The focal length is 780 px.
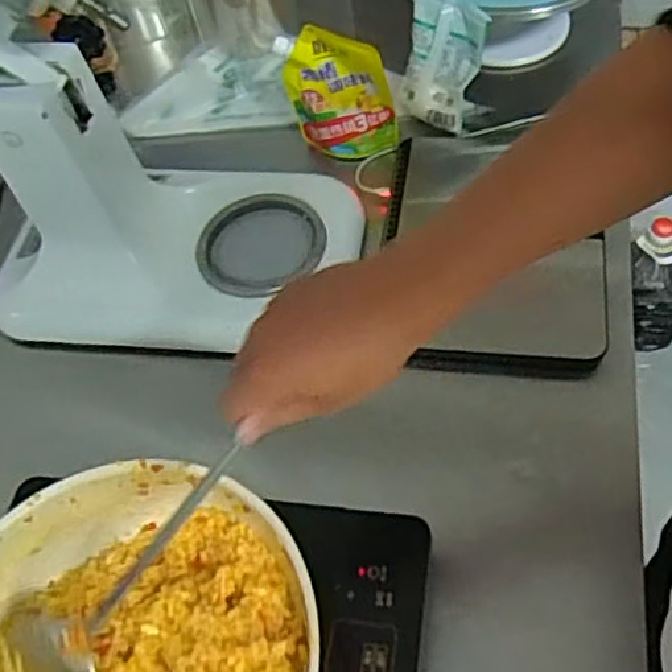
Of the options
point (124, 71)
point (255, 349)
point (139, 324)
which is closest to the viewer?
point (255, 349)

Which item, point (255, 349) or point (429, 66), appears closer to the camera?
point (255, 349)

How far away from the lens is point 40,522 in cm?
61.2

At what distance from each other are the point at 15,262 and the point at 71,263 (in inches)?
5.07

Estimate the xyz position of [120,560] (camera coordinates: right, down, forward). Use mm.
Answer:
(-158, 163, 631)

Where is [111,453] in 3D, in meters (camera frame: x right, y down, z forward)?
(-0.292, 0.147, 1.097)

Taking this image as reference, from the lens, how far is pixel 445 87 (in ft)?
2.870

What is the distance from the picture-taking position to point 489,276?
0.413m

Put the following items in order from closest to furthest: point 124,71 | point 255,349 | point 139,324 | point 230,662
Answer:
point 255,349, point 230,662, point 139,324, point 124,71

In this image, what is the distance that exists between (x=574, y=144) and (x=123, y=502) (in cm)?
43.4

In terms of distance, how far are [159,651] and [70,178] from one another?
0.403m

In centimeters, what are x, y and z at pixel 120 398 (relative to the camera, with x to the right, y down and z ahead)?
(-27.8, 7.3, 107.7)

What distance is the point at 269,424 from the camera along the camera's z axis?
0.473 meters

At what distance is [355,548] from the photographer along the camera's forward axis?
0.623 m

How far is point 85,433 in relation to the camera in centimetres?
107.8

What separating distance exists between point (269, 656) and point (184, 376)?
585 mm

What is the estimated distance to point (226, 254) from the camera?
0.821 m

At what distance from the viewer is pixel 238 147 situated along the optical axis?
98.0 centimetres

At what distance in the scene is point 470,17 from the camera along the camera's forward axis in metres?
0.830

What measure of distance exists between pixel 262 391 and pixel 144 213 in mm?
449

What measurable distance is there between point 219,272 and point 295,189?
0.413 feet

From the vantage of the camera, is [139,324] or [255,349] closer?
[255,349]

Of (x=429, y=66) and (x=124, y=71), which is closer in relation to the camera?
(x=429, y=66)
